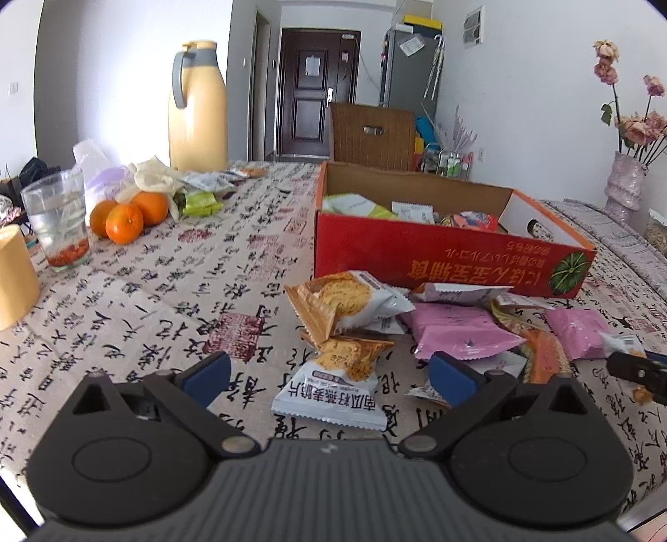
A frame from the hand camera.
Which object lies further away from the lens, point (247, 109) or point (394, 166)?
point (247, 109)
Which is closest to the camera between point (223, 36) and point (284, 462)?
point (284, 462)
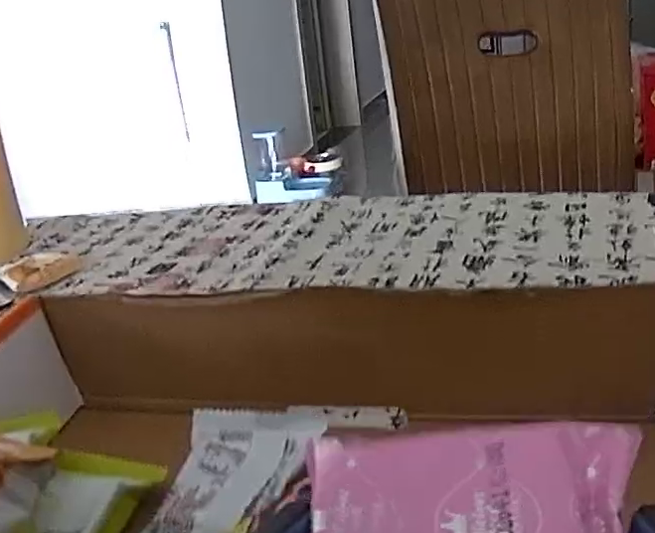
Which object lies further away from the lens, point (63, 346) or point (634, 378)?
point (63, 346)
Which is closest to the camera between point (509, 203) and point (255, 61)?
point (509, 203)
